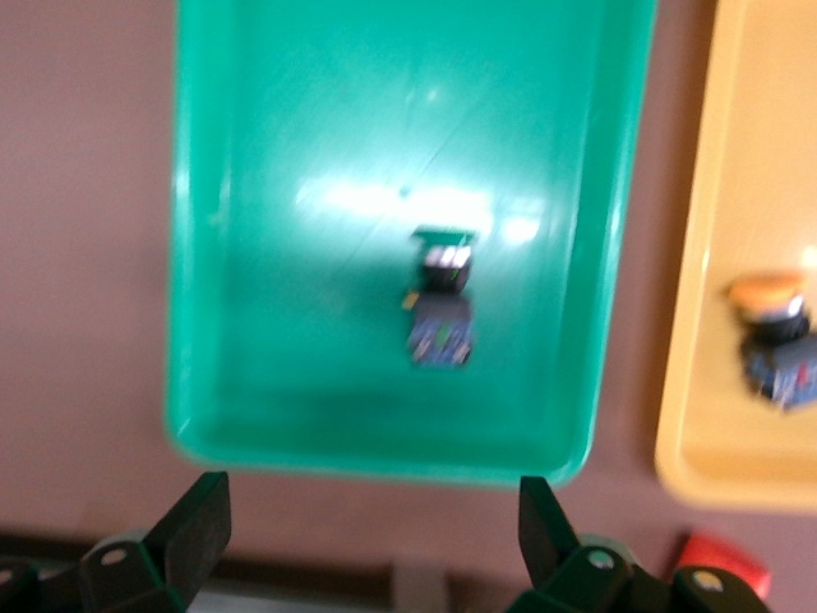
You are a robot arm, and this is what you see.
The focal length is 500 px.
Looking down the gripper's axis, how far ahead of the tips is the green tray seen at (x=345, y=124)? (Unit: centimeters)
14.3

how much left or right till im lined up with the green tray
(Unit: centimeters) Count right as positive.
-2.7

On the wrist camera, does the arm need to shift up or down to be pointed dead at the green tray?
up

